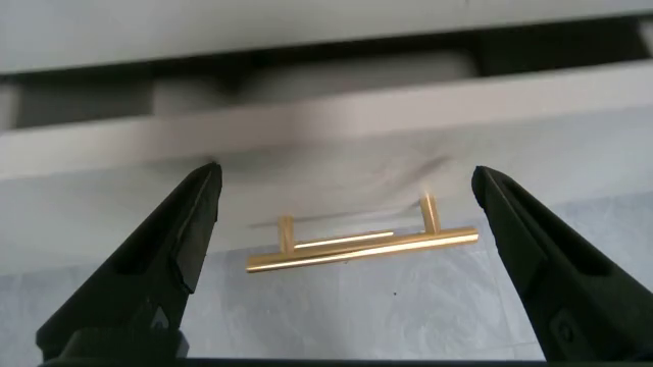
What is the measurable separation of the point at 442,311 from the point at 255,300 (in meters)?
0.368

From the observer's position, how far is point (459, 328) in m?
0.649

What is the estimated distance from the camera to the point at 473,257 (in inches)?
26.52

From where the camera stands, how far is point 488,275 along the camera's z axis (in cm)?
66.5

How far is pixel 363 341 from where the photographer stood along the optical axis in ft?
2.107

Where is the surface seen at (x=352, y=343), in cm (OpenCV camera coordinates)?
(5.6, 30.9, 64.1)

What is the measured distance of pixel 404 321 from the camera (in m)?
0.649

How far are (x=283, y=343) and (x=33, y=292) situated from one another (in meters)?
0.506

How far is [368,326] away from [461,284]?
203mm

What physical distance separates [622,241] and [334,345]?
0.632m

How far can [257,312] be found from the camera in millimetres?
646

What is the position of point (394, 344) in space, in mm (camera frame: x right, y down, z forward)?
(137, 312, 643)

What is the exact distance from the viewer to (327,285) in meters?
0.659

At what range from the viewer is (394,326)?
25.48 inches
